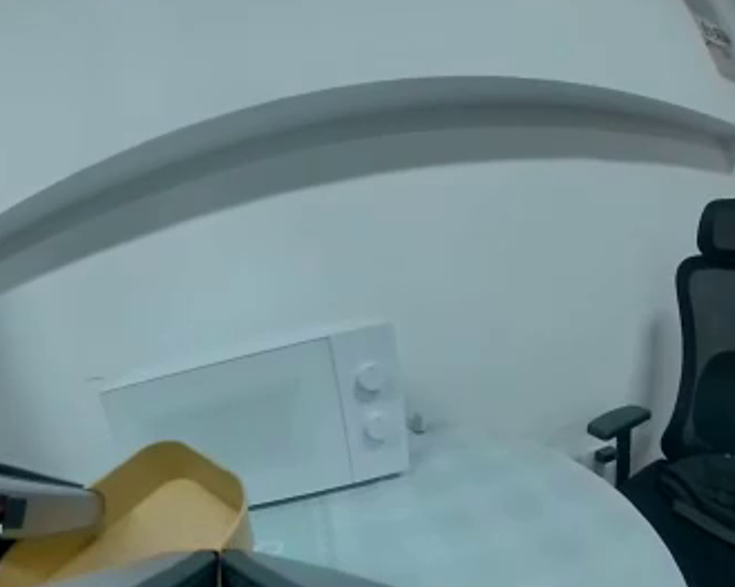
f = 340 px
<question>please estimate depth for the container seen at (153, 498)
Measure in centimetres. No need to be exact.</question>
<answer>18</answer>
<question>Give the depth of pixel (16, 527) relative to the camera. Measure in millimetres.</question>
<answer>80</answer>
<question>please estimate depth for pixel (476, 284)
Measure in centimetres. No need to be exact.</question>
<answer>95</answer>
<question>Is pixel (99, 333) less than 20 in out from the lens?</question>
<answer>no</answer>
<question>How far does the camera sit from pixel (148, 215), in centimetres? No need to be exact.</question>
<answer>75</answer>
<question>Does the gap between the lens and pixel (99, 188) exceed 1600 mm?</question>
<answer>no</answer>
